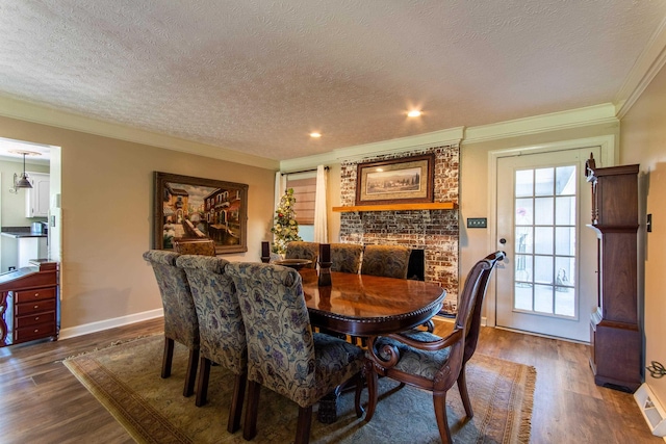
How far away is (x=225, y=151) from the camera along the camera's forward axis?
15.6ft

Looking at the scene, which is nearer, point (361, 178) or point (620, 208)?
point (620, 208)

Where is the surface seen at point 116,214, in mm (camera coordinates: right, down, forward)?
(-2607, -88, 3662)

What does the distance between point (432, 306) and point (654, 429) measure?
4.81 ft

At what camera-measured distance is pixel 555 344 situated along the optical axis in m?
3.10

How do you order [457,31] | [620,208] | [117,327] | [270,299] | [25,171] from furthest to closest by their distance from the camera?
[25,171], [117,327], [620,208], [457,31], [270,299]

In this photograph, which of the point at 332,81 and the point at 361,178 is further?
the point at 361,178

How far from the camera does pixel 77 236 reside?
3.35 meters

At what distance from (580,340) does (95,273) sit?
5.31m

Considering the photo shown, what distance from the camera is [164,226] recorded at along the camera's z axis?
4066 millimetres

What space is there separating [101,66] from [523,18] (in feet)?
9.38

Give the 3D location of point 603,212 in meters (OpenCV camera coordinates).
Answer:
(2.08, -0.07, 2.35)

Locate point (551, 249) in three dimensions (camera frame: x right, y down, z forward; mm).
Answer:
(2344, 291, 3277)

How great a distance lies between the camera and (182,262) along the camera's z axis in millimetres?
1892

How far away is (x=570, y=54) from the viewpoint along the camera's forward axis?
6.79ft

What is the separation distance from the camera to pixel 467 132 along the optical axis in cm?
368

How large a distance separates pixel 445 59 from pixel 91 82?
2.85 meters

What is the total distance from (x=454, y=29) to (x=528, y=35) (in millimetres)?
472

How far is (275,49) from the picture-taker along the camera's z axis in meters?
2.04

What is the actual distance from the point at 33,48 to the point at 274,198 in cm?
373

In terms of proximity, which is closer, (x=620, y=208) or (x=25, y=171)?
(x=620, y=208)

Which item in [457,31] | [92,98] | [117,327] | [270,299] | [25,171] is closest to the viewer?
[270,299]

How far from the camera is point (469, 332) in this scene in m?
1.88
